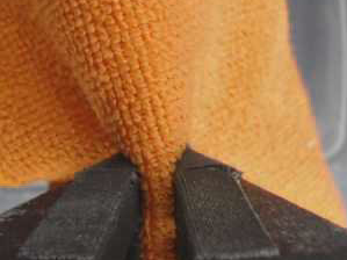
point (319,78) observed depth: 35.0 centimeters
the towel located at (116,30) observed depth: 14.4 centimeters
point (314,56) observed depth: 34.7 centimeters
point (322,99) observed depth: 35.2 centimeters
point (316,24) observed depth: 34.3 centimeters
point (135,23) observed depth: 14.5 centimeters
